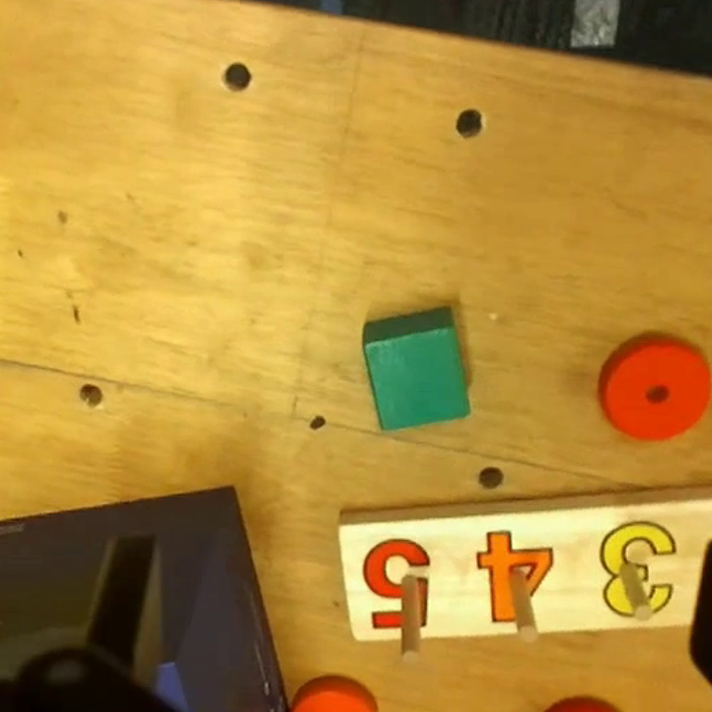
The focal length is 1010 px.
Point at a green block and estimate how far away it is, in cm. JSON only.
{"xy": [408, 342], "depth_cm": 34.6}
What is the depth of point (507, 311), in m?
0.361
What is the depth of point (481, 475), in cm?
38.8
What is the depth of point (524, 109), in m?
0.333
